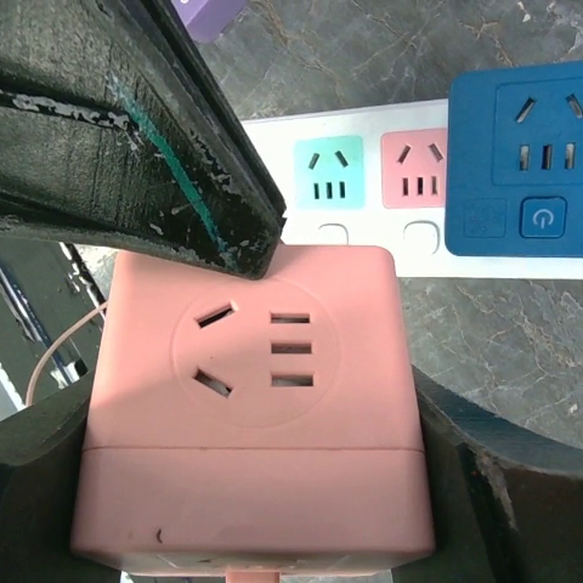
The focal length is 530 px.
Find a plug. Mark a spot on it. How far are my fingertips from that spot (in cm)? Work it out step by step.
Where the fingertips would meet: at (256, 352), depth ≈ 15.0 cm
Plug: at (252, 473), depth ≈ 8.6 cm
Forward = object depth − fingertip depth = 8.6 − 15.0 = -6.4 cm
Right of the fingertips ≈ 0.0 cm
Down from the fingertips ≈ 1.3 cm
Distance = √(forward² + right² + down²) = √((-6.4)² + 0.0² + 1.3²) = 6.5 cm
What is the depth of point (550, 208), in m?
0.163
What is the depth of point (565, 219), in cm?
16.4
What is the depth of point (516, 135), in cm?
16.3
